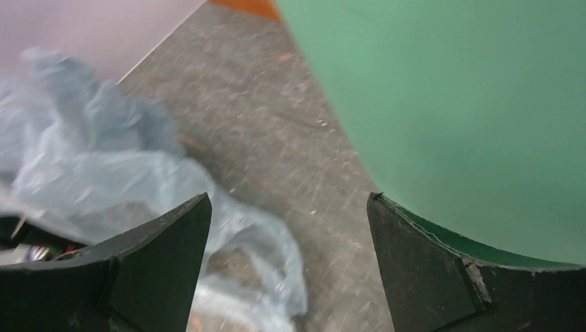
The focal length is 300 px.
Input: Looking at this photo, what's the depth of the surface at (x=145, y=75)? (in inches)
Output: Around 20.8 in.
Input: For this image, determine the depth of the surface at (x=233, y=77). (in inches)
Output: I'd estimate 17.2 in.
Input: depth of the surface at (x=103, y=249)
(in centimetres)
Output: Maybe 8.1 cm.
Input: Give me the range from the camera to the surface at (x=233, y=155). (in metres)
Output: The depth is 0.375 m.
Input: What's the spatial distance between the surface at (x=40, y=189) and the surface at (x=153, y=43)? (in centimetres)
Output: It's about 48.3 cm.
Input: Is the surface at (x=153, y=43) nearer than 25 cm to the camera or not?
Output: no
